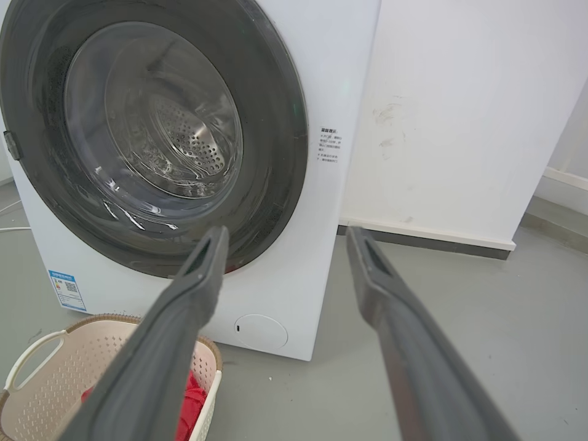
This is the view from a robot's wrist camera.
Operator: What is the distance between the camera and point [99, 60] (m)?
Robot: ~0.447 m
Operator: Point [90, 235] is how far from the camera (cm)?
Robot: ~53.3 cm
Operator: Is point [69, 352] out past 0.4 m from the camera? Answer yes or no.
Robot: yes
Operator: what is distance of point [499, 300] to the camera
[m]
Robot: ~0.934 m
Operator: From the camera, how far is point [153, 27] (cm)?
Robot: ~39.4 cm
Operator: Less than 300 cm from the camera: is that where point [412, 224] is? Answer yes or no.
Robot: yes
